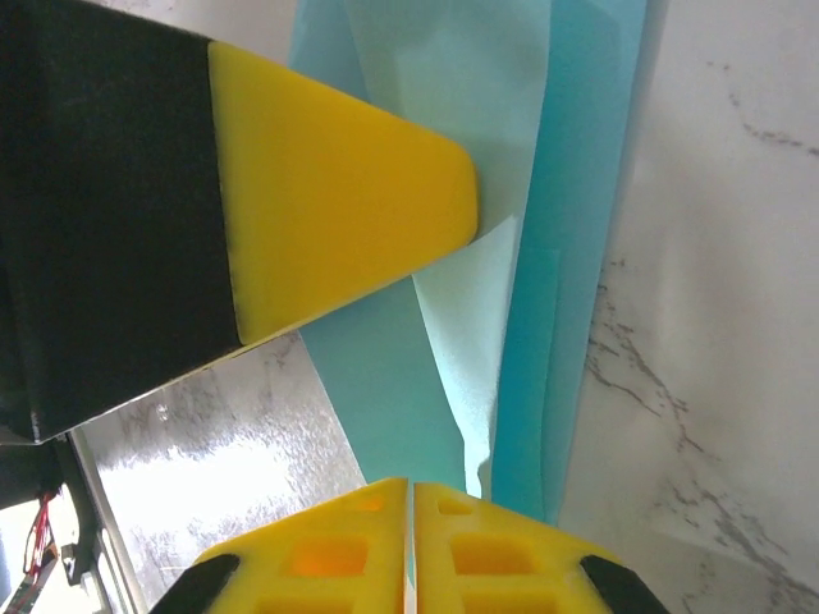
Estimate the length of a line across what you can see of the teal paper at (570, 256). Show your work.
True size ≈ 1.4 cm
Edge pixels: (521, 248), (600, 261)
Apparent size = √((600 − 521)² + (261 − 248)²) = 80 px
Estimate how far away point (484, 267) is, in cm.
9.0
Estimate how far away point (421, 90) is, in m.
0.101
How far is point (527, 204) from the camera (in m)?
0.089
